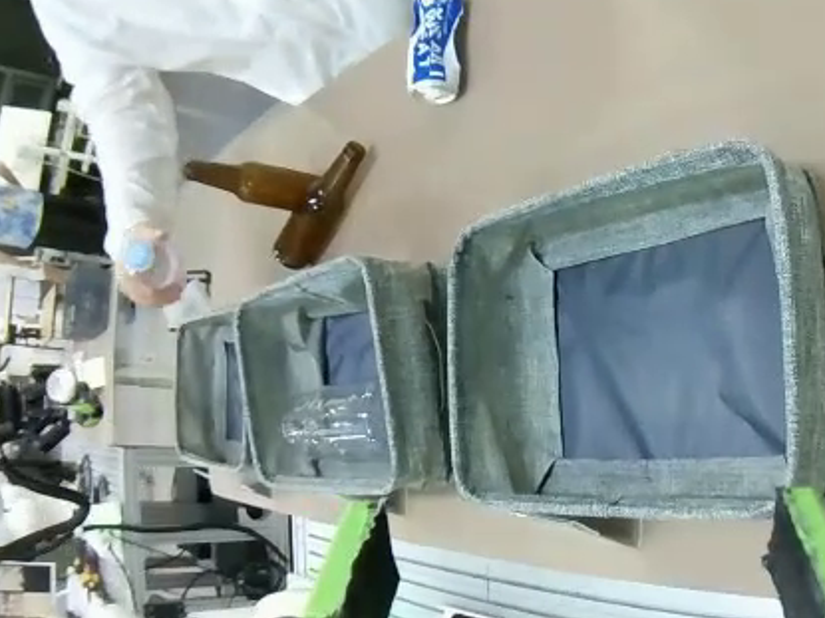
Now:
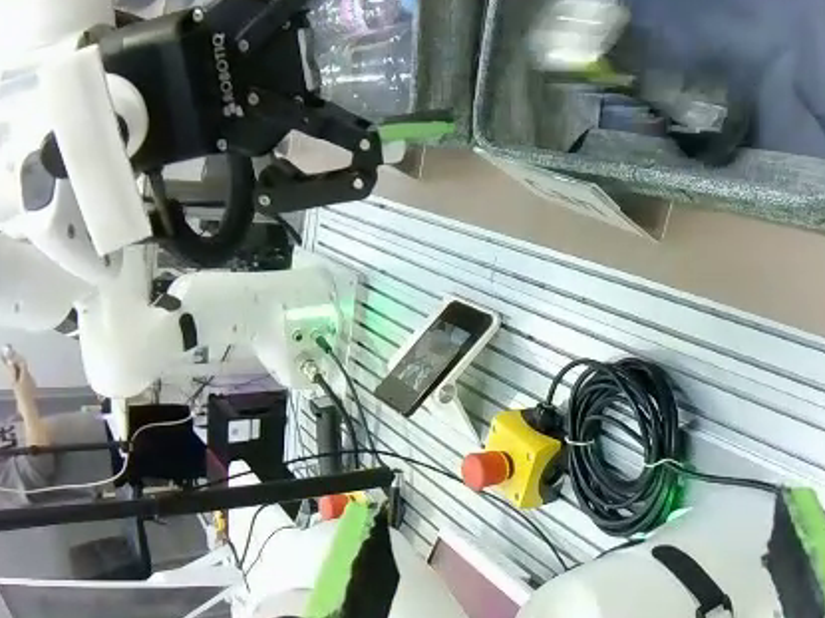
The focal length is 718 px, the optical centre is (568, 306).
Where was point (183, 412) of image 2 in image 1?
out of view
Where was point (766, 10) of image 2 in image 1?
[686, 334]
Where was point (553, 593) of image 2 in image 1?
out of view
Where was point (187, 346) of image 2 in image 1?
out of view
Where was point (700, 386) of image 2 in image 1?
out of view
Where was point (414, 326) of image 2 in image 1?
out of view
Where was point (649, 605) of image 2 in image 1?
out of view
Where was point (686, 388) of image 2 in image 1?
out of view
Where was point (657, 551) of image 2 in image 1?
out of view
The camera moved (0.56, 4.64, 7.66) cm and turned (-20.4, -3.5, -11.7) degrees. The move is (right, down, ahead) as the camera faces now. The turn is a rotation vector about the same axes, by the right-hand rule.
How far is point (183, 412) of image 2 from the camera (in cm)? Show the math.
Same point in image 1: out of view, so can't triangulate
Estimated depth ≈ 258.1 cm
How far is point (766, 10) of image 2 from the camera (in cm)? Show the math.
Same point in image 1: (686, 334)
Lens distortion: too large to triangulate
Estimated depth ≈ 40.9 cm
